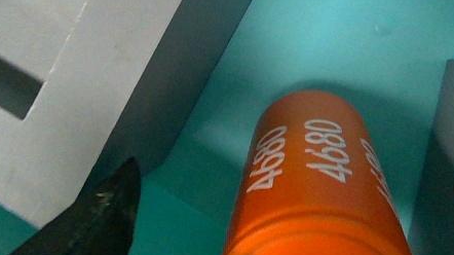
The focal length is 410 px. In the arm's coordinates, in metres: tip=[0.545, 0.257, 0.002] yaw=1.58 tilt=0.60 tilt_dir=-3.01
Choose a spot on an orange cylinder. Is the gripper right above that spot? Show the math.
Orange cylinder: at (323, 220)
Going straight down, the gripper lands at: (288, 168)
Offset right in the image ≈ 0.007 m
Offset up in the image ≈ -0.007 m
Image right, in the arm's axes = (cos(yaw), sin(yaw)) = (cos(1.58), sin(1.58)) = (-0.009, 1.000)
Image up, in the arm's axes = (-sin(yaw), cos(yaw)) = (-1.000, -0.009)
Move = offset right × image right + offset up × image up = 0.007 × (-0.009, 1.000) + (-0.007) × (-1.000, -0.009) = (0.007, 0.007) m
Target = tip + move = (0.545, 0.257) + (0.007, 0.007) = (0.552, 0.264) m
Length of the move = √(0.007² + 0.007²) = 0.010 m
Lined up (within 0.02 m)? 0.010 < 0.02, so yes
